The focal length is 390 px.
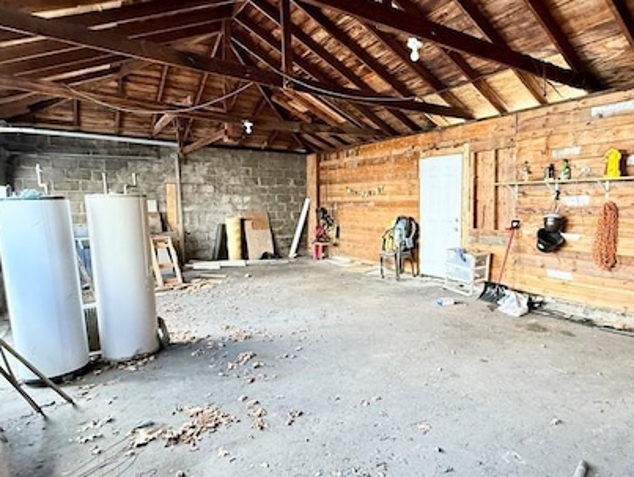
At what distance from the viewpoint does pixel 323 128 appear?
7.13 m

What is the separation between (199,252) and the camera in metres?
9.77

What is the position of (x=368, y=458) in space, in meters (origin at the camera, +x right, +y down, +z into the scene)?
(0.32, 1.24, 2.14)

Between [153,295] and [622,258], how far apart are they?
5097 millimetres

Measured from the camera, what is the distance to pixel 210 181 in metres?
9.83

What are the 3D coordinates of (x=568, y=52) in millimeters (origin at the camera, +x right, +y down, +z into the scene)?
(2726, -2003, 3735)

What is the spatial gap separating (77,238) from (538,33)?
7.19 metres

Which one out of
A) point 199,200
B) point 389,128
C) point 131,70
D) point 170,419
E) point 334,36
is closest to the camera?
point 170,419

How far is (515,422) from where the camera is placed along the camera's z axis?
2322 millimetres

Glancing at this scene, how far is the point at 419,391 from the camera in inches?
112

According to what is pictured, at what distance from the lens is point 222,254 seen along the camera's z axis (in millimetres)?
10027

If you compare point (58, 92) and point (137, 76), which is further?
point (137, 76)

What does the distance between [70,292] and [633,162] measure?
18.7 feet

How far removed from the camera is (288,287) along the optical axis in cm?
681

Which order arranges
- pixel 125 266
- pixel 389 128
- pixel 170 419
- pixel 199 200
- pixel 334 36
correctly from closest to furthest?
pixel 170 419 < pixel 125 266 < pixel 334 36 < pixel 389 128 < pixel 199 200

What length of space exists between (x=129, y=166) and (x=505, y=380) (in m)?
8.76

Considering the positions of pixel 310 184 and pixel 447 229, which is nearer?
pixel 447 229

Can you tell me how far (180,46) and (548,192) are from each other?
591 centimetres

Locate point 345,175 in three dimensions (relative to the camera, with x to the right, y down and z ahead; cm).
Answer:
(81, -155, 953)

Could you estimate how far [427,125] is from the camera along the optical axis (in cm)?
687

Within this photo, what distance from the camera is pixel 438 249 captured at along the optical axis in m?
6.71

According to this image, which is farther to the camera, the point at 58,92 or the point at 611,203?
the point at 58,92

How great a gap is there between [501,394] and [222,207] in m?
8.34
